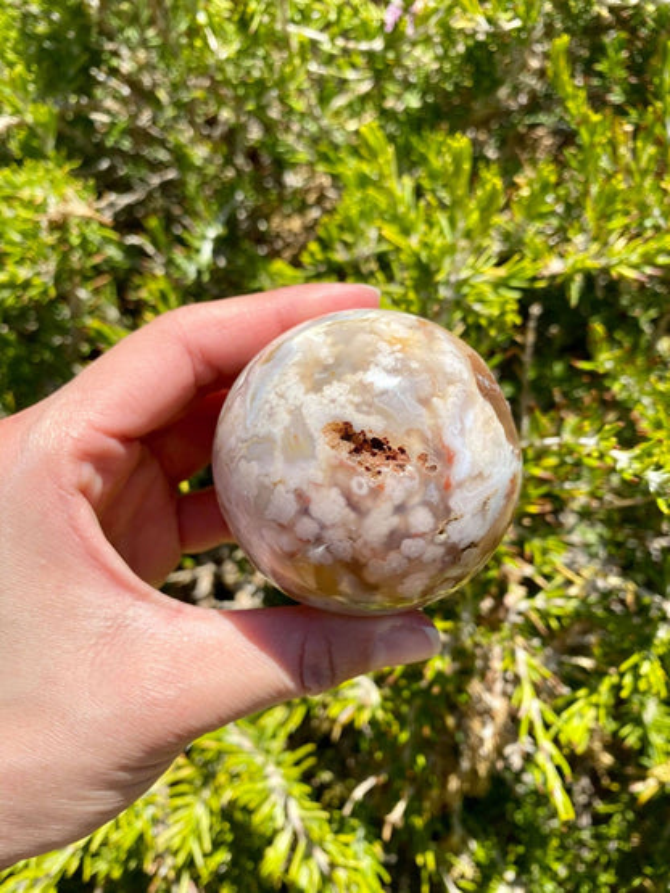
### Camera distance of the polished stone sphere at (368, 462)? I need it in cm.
26.0 cm

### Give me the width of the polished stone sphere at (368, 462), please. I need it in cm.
6.5 cm

